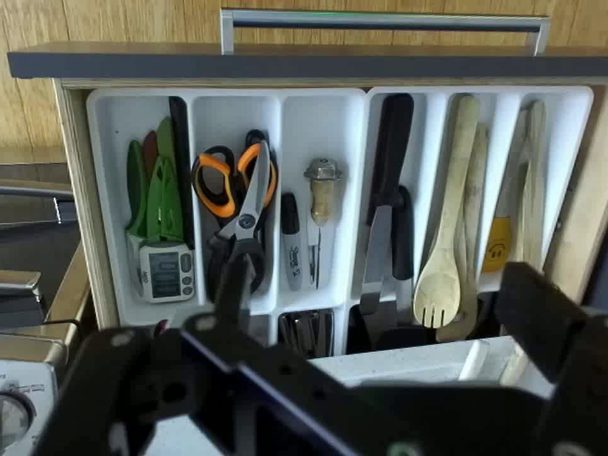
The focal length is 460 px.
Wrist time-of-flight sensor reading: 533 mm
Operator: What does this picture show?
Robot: It shows an open kitchen drawer seen from above, with utensils and tools sorted into white organizers.
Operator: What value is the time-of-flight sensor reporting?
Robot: 533 mm
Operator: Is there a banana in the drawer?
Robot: No, there is no banana in the drawer.
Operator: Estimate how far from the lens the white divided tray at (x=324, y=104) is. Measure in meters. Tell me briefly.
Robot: Maybe 0.520 m.
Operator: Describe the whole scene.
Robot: A drawer with a dark front edge and a metal handle is open, and white compartments inside it hold scissors, a marker, a digital timer, black-handled utensils and wooden utensils. Dark, blurry parts of a gripper cover the bottom of the view. A wood-grain surface is visible beyond the drawer, and part of an appliance with a knob shows at the lower left.
